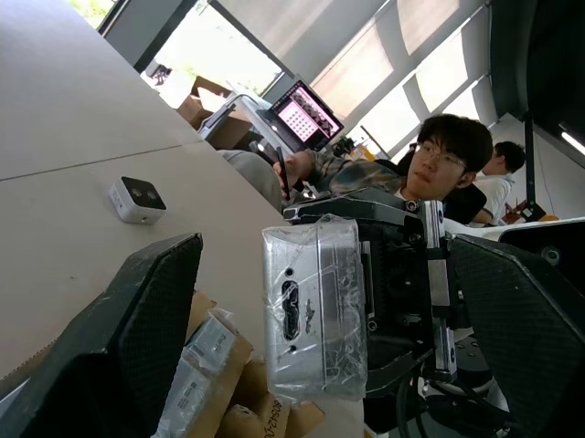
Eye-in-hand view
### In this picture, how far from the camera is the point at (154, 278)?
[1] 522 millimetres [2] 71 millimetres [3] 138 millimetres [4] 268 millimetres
[2] 71 millimetres

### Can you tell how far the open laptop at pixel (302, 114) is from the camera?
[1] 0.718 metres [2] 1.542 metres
[2] 1.542 metres

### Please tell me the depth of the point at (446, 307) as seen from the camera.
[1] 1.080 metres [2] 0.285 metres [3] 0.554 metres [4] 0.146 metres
[4] 0.146 metres

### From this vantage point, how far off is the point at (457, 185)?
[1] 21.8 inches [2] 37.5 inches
[2] 37.5 inches

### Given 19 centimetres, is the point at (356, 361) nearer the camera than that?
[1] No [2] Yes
[2] Yes

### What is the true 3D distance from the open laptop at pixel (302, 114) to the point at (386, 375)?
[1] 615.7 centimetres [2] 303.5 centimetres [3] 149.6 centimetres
[3] 149.6 centimetres

